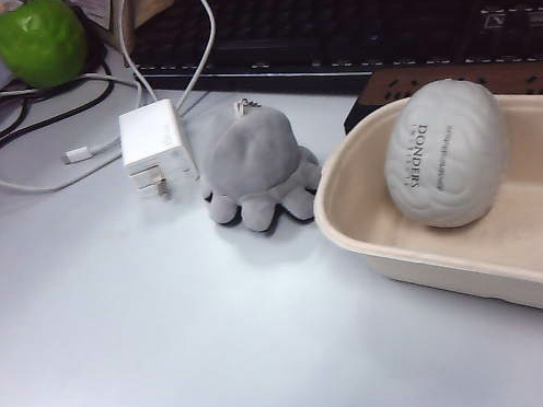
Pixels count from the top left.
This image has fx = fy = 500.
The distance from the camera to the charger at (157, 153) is 13.3 inches.
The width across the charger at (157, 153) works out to 1.8 inches.
